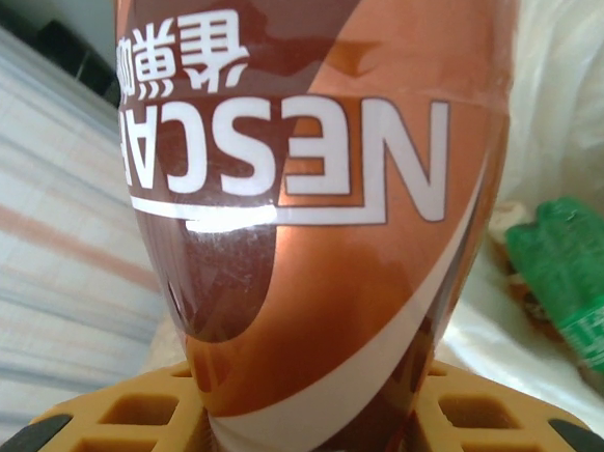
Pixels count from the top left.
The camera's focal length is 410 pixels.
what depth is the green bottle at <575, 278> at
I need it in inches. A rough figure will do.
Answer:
approximately 10 inches
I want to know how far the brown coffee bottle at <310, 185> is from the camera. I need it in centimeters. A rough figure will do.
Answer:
approximately 5 centimeters
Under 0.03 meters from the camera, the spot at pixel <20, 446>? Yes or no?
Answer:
no
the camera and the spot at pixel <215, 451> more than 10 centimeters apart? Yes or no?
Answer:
no
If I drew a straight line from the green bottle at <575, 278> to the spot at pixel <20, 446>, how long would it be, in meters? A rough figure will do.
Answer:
approximately 0.29 meters
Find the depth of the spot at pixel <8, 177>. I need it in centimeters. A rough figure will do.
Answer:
approximately 68 centimeters
